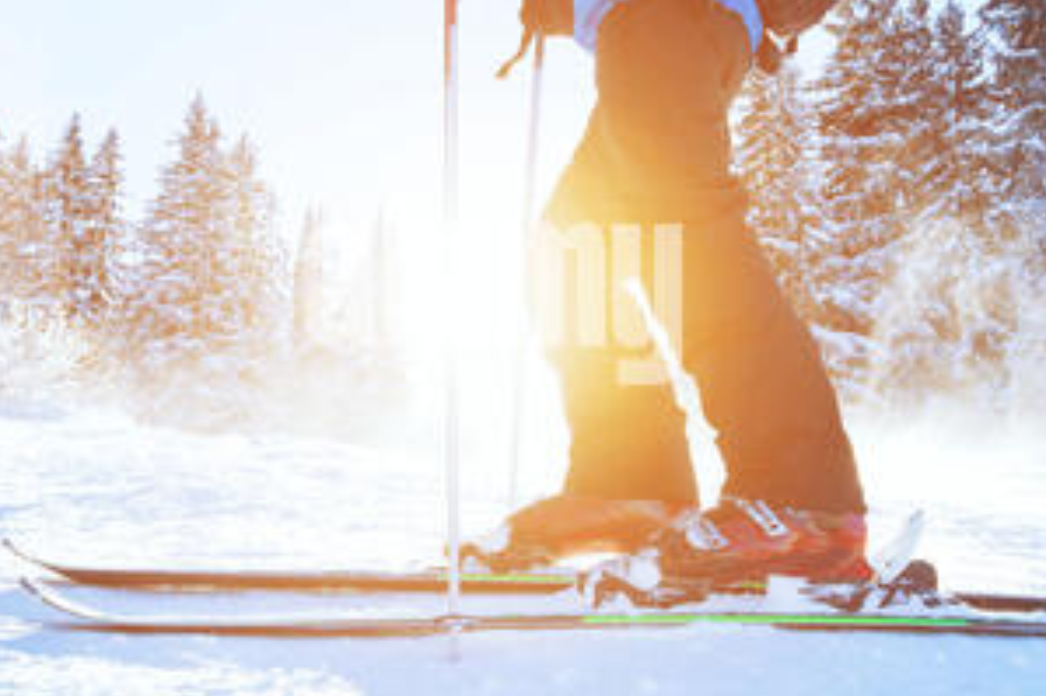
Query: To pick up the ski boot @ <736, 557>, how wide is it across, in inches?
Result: 4.9
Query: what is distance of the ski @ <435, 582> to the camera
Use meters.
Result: 1.476
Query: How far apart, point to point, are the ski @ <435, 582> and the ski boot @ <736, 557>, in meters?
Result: 0.435
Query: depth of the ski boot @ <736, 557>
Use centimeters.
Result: 130.6
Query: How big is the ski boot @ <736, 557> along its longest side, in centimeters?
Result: 36.5
